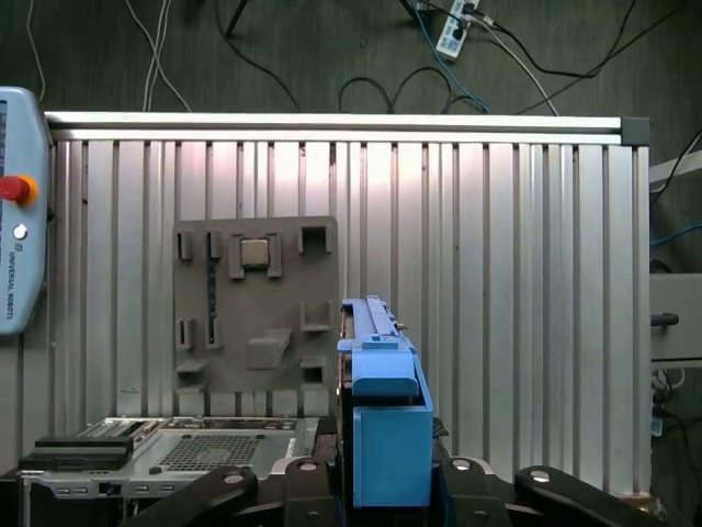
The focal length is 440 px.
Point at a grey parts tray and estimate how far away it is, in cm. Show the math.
Position in the image: (255, 280)
Edges: (253, 220), (259, 390)
Apparent size = √((259 − 253)² + (390 − 220)²) = 170 px
Actual size ≈ 21.5 cm
Depth = focal length × actual size / apparent size = 440 × 21.5 / 170 = 55.6 cm
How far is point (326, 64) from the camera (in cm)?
141.0
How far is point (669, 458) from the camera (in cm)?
139.8
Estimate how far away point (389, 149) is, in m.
0.56
